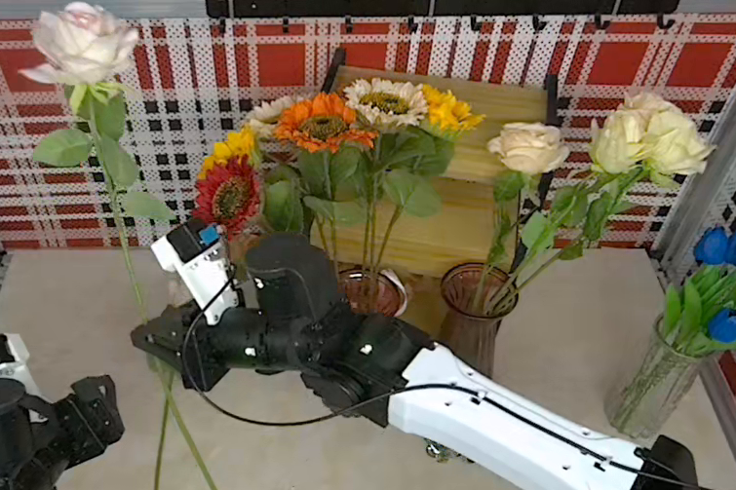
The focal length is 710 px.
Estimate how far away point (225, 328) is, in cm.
64.2
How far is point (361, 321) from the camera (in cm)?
60.6
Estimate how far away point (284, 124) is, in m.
0.774
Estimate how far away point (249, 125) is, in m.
0.807
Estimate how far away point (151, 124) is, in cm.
109.8
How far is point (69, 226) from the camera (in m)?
1.268
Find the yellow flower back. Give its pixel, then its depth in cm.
(242, 140), 75.4 cm
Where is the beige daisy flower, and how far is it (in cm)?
(394, 109), 74.9 cm
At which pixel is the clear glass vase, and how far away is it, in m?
(669, 377), 0.903 m
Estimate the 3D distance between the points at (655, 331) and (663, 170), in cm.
23.6
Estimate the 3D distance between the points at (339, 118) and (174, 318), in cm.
29.0
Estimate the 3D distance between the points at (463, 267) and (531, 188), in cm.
14.4
